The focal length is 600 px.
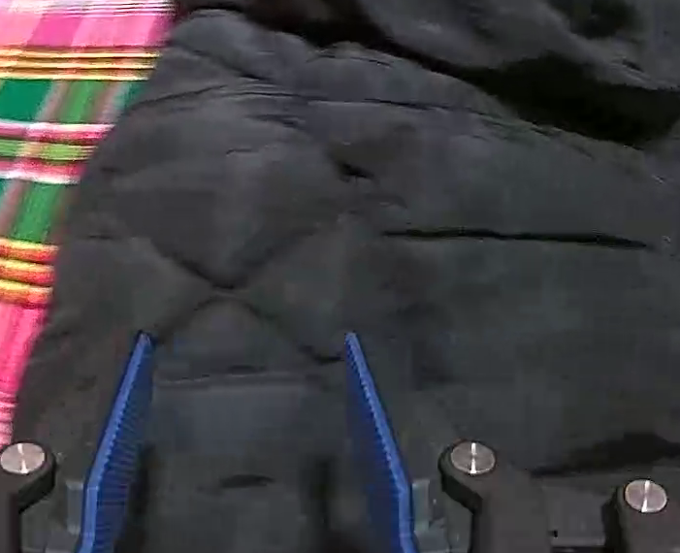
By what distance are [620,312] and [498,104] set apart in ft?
0.381

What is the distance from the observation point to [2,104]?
0.287 metres

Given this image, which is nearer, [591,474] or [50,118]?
[591,474]

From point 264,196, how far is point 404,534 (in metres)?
0.162

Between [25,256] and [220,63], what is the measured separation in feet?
0.420

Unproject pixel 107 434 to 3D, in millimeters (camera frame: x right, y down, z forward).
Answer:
(-34, 25, 84)

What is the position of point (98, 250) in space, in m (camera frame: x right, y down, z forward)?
(-0.084, -0.008, 0.197)

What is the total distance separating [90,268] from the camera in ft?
0.637

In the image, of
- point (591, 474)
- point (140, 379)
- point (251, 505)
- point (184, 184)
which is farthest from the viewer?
point (184, 184)

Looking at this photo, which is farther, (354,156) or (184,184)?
(354,156)

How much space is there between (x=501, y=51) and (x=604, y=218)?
9.3 centimetres

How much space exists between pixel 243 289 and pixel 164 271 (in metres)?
0.027

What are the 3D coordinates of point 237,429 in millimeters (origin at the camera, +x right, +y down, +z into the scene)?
(-28, 45, 167)

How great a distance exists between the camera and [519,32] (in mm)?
260

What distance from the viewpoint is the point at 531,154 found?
25.4 cm

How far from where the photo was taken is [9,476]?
2.77 inches

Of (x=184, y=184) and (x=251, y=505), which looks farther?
(x=184, y=184)

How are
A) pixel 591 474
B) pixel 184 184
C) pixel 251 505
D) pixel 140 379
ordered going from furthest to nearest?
pixel 184 184, pixel 591 474, pixel 251 505, pixel 140 379

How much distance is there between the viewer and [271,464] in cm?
16.4

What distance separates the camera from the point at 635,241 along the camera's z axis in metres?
0.236

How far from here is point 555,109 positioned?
10.88 inches

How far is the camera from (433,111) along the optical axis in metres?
0.262

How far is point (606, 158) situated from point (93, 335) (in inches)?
9.19
